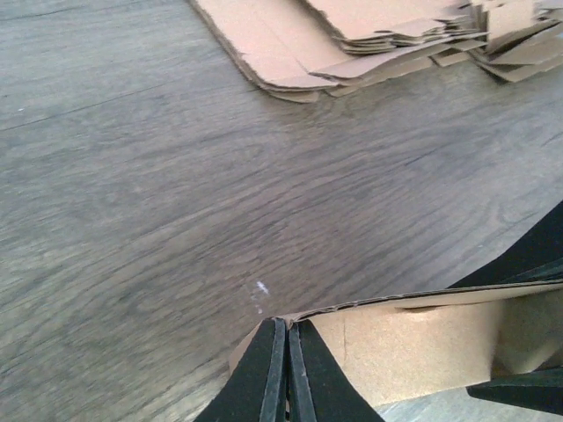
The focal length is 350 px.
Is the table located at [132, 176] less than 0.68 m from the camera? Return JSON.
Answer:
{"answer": true}
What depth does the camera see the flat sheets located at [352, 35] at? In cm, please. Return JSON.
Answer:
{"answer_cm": 38}
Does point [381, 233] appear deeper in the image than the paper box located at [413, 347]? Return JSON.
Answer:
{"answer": true}
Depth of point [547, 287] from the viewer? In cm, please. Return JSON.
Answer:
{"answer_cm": 12}
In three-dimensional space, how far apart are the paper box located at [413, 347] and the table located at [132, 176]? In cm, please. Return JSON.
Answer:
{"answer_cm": 24}
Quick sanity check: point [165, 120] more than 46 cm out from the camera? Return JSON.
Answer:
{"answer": false}
